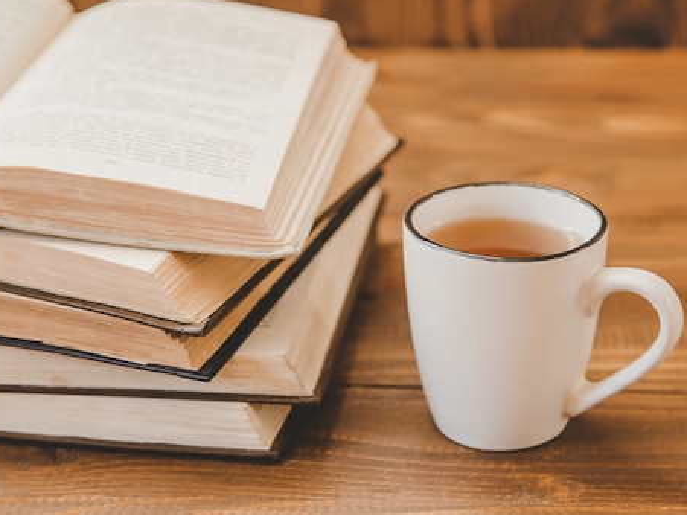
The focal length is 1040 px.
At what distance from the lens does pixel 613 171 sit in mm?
947

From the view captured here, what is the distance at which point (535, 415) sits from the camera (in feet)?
1.84

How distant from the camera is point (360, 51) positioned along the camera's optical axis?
135cm

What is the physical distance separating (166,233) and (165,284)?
0.10 feet

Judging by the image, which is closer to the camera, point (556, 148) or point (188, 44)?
point (188, 44)

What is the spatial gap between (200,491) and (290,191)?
0.56ft

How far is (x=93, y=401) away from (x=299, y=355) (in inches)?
4.6

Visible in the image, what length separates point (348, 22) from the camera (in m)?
1.37

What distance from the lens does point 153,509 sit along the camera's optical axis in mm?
538

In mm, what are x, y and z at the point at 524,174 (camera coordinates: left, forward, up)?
(-166, 952, 76)

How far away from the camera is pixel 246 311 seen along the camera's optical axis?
578 mm

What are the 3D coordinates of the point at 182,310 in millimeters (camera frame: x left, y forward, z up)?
(80, 520, -26)

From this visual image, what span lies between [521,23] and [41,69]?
84cm

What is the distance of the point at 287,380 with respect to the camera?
0.55m

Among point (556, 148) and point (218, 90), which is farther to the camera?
point (556, 148)

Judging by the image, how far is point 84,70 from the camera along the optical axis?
64cm

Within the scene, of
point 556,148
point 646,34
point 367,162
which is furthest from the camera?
point 646,34

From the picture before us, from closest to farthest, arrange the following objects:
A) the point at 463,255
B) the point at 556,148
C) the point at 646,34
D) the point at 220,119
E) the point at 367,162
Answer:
the point at 463,255, the point at 220,119, the point at 367,162, the point at 556,148, the point at 646,34

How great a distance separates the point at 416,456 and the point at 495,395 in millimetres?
58

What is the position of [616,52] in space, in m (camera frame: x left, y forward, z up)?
(-0.34, 1.29, 0.26)

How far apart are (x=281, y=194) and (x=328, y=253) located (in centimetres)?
12

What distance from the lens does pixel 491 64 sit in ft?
4.11

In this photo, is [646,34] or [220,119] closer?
[220,119]
